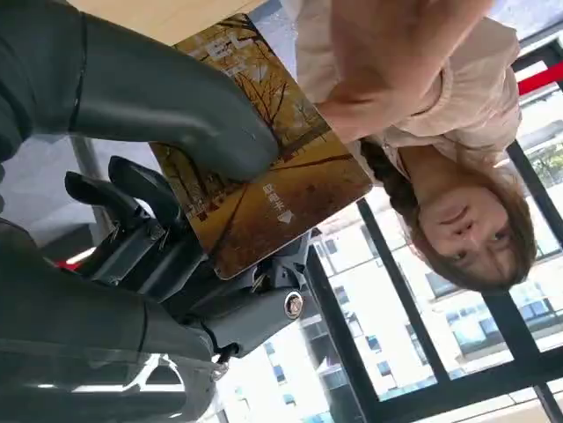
Quick one: depth of the spot at (316, 367)? Round it. Answer in a sentence.
Answer: The spot at (316, 367) sits about 3.4 metres away.
What distance separates the spot at (519, 151) from the camera? Round it. Tell me briefly.
Answer: About 3.2 metres.
depth of the spot at (380, 230)
Round it. Tell me briefly.
Answer: Estimated at 3.5 metres.
How far back from the lens is the spot at (354, 273)? Round it. Answer in a sentence.
Answer: The camera is 3.5 metres from the spot at (354, 273).
How far is the spot at (316, 367) away from the spot at (519, 151)? Round it. Answer in a sentence.
Answer: I'd say 2.5 metres.
For the log: distance between the spot at (354, 273) and the spot at (387, 329)? Round it. Tell me briefly.
Answer: 0.5 metres or so.
